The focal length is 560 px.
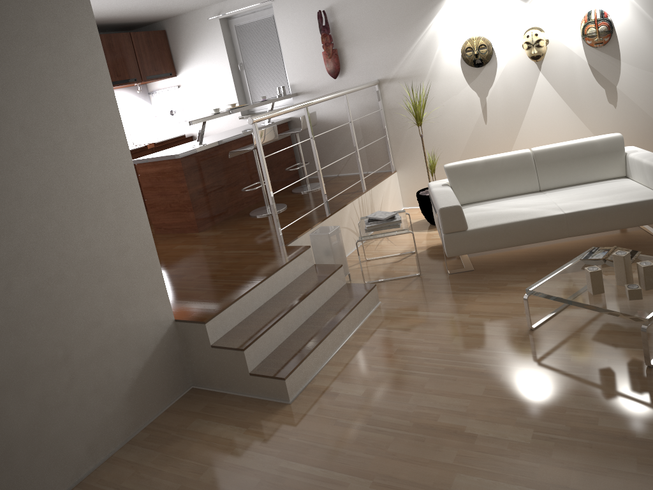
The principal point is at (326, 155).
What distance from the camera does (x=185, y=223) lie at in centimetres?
546

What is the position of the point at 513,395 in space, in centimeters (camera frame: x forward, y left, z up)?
(276, -92, -118)

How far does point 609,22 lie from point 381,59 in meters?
2.24

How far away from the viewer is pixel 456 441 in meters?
2.53

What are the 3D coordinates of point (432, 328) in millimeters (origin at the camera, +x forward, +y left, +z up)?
(3573, -679, -1104)

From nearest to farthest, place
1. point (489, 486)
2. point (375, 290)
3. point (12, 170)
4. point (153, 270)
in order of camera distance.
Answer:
point (489, 486) → point (12, 170) → point (153, 270) → point (375, 290)

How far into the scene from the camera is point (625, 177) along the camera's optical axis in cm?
458

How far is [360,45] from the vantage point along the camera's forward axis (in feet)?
20.3

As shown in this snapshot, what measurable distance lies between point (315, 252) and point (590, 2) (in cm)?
329

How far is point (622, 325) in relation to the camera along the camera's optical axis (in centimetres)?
316

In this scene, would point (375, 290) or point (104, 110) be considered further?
point (375, 290)

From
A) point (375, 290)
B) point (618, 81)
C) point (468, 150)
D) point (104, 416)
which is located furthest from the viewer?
point (468, 150)

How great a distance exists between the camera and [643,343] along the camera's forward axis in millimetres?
2734

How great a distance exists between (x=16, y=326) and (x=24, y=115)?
1005 millimetres

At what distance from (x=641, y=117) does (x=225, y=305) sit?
13.1 ft

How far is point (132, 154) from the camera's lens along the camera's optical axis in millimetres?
6896

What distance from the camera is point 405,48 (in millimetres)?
5943

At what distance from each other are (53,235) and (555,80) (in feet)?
14.7

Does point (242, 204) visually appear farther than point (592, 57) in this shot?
Yes

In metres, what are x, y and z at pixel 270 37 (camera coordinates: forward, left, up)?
(6.92, 0.69, 1.46)

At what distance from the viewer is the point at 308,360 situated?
327cm

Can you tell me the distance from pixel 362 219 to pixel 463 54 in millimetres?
2047

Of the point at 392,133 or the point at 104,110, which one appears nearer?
the point at 104,110
